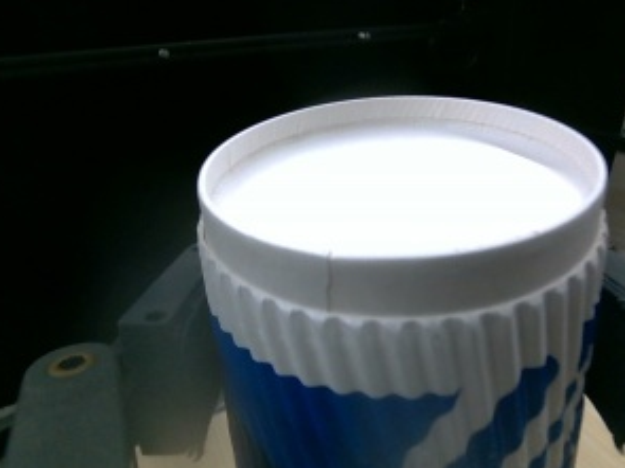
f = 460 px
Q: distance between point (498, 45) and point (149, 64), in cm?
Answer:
It comes to 97.6 cm.
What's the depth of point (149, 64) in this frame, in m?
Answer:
Looks like 1.099 m.
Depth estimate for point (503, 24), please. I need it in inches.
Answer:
About 51.1 in.
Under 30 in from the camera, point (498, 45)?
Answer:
No
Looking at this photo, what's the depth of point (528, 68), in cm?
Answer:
128.3 cm from the camera.
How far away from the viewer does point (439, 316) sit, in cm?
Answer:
I'd estimate 5.0 cm.
